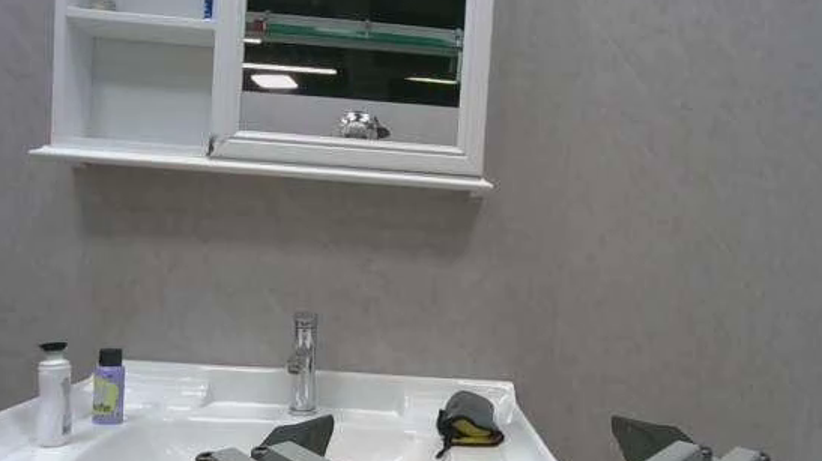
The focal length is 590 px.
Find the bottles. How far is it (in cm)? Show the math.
Location: (54, 395)
Opposite edges: (54, 343), (54, 446)
Size in the image = 446 - 343 = 103 px
Physical size ≈ 15.0 cm
Depth = focal length × physical size / size in the image = 590 × 15.0 / 103 = 85.9 cm
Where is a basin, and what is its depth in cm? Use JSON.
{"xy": [199, 431], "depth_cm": 103.3}
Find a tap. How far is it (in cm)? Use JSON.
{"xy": [304, 356], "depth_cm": 108.0}
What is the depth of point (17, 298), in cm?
113.1
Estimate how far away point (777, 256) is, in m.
1.21
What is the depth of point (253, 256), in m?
1.15
